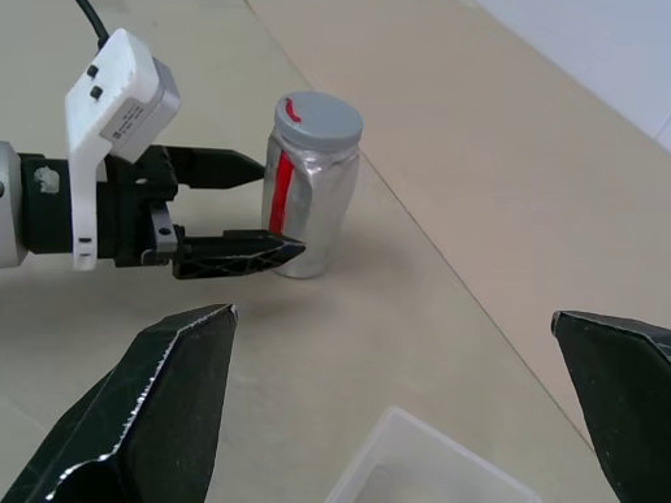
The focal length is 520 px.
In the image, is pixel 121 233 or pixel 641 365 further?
pixel 121 233

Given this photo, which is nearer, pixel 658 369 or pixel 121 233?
pixel 658 369

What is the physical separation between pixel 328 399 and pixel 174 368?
0.211m

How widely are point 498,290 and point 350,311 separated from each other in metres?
0.116

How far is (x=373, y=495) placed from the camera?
0.244 meters

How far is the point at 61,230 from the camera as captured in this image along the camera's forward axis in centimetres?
24.1

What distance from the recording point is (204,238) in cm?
27.0

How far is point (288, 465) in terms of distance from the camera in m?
0.243

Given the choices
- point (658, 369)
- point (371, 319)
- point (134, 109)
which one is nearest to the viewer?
point (658, 369)

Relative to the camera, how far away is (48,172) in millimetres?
235

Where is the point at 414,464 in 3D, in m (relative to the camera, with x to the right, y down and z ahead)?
(0.039, 0.107, 0.249)

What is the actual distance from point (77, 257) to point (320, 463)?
15.2 centimetres

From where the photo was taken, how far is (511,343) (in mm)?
328

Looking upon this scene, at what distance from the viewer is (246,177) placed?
0.338 metres

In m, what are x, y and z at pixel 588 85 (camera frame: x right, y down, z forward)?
(0.341, -0.224, 0.680)

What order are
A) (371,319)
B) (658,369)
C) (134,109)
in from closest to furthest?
(658,369), (134,109), (371,319)

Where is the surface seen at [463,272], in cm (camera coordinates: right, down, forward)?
(9.4, 1.6, 37.2)

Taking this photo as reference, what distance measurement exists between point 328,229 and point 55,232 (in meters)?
0.143

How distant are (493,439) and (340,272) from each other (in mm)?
143

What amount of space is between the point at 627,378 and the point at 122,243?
23.2 centimetres

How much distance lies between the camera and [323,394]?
0.274 m

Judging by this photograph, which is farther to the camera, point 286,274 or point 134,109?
point 286,274

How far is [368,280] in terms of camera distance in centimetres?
34.8
